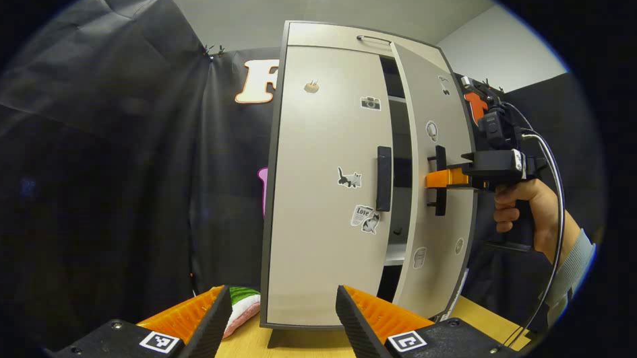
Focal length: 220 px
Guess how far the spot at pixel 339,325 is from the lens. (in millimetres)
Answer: 413 millimetres
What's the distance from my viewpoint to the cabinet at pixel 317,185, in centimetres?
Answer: 42.5 centimetres
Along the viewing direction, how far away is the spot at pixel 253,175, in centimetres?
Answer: 83.1 centimetres
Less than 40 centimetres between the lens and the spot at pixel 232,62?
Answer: no
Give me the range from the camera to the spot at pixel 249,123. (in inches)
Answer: 33.2 inches
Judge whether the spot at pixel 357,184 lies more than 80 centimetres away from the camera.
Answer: no
